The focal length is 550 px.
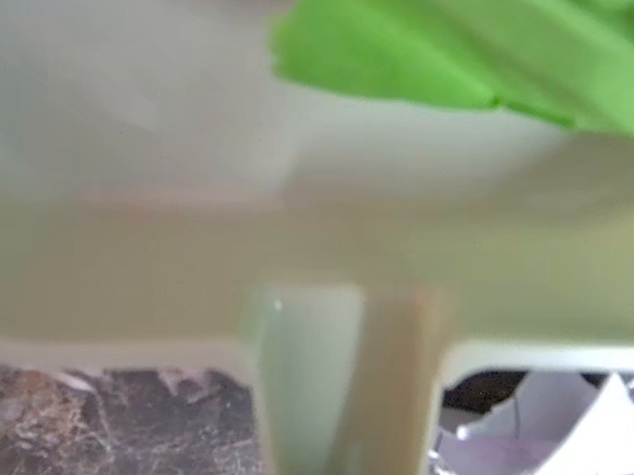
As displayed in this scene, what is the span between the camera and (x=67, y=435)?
0.420ft

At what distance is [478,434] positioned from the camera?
97 mm

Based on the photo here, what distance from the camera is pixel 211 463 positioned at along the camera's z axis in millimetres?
130

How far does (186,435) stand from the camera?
125 mm

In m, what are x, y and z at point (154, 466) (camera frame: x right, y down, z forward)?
(-0.037, 0.048, 0.132)

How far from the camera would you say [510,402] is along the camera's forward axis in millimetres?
97

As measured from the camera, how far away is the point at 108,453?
0.131m

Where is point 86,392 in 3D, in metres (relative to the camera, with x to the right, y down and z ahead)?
(-0.047, 0.029, 0.120)

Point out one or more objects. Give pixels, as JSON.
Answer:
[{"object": "pale green dustpan", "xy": [85, 70]}]

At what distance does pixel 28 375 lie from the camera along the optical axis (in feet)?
0.388

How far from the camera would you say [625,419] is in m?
0.098
